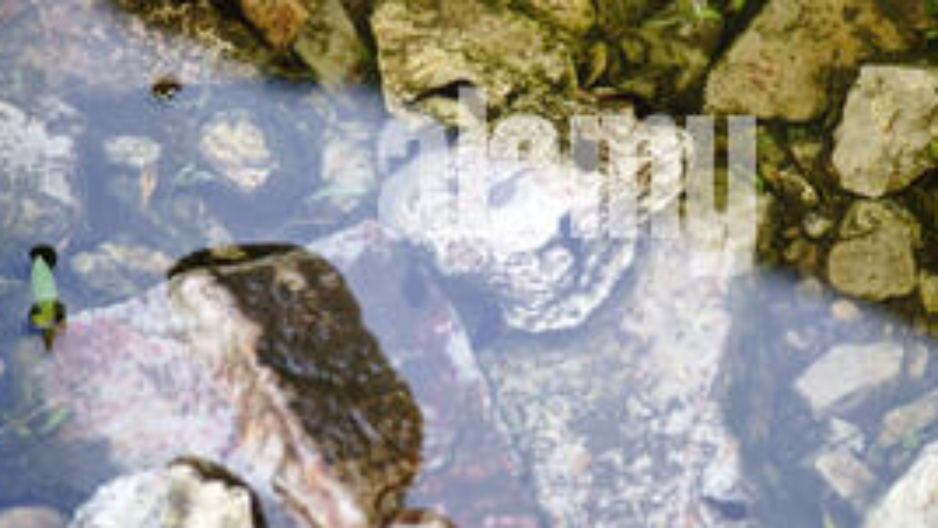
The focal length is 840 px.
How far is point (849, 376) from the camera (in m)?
2.504
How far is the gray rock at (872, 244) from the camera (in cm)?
255.1
